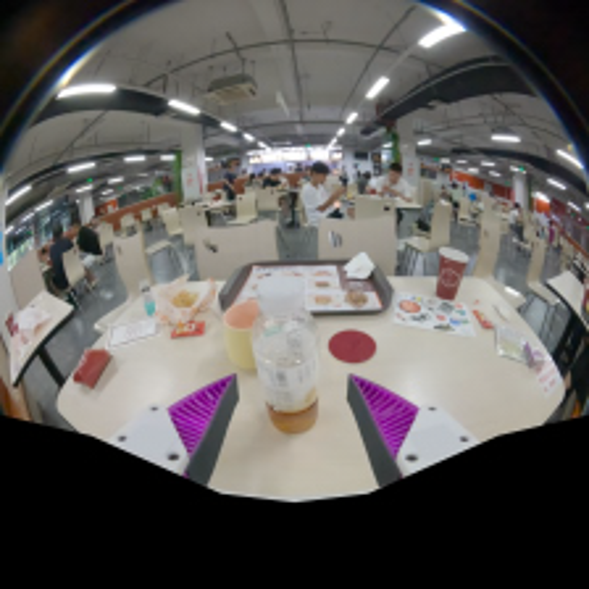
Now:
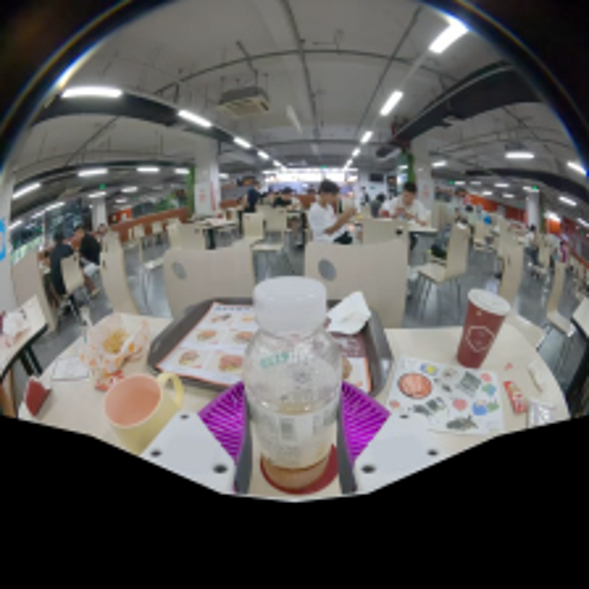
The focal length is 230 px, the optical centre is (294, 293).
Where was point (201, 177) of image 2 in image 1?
[187, 162]
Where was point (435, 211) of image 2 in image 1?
[420, 188]
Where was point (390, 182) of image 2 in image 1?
[374, 159]
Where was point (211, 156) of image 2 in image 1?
[198, 141]
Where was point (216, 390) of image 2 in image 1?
hidden
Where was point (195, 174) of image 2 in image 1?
[182, 160]
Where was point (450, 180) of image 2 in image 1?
[435, 157]
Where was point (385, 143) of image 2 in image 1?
[369, 122]
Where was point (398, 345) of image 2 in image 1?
[395, 285]
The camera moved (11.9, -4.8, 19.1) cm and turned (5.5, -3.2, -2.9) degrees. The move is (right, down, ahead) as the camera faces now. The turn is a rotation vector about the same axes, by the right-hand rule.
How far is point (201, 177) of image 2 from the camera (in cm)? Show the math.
Same point in image 1: (187, 162)
Lens distortion: too large to triangulate
Estimated depth ≈ 620.6 cm
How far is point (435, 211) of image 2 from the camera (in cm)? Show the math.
Same point in image 1: (420, 188)
Lens distortion: too large to triangulate
Estimated depth ≈ 513.2 cm
